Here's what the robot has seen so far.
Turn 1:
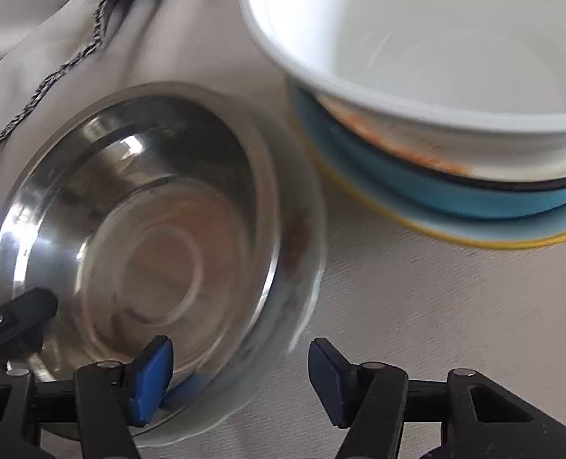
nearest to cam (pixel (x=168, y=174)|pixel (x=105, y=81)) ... pixel (x=168, y=174)
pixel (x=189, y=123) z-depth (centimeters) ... 17.2
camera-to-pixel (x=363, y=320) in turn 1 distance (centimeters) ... 17.9
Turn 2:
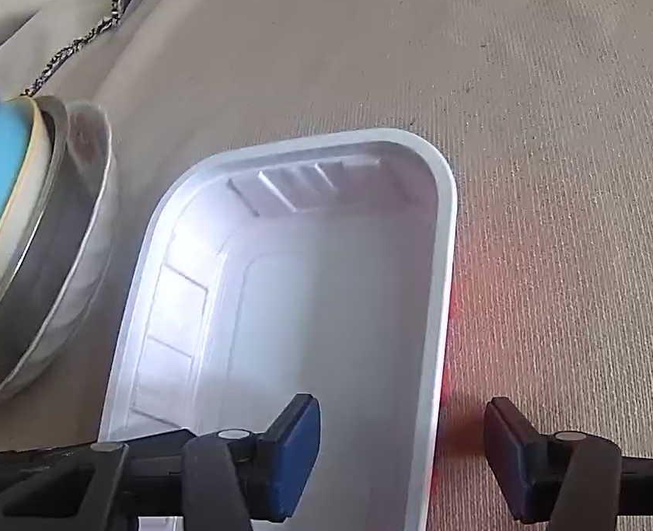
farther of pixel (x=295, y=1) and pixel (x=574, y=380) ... pixel (x=295, y=1)
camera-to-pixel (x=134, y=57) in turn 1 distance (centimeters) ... 30.8
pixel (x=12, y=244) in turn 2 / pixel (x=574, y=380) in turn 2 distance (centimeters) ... 21.3
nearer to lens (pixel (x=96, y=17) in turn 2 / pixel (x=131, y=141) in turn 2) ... pixel (x=131, y=141) in turn 2
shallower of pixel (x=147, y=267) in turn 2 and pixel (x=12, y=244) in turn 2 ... pixel (x=147, y=267) in turn 2
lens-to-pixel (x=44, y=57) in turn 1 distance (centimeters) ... 36.4
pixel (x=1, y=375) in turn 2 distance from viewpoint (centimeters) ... 22.7
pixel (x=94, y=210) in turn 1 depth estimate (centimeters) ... 19.1
